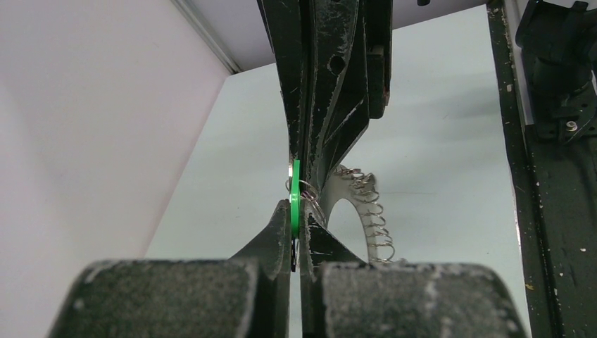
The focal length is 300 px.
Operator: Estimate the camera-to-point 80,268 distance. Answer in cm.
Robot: 57.3 centimetres
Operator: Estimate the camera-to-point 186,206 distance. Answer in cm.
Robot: 70.0 centimetres
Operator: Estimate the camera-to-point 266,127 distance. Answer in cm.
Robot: 72.3 centimetres
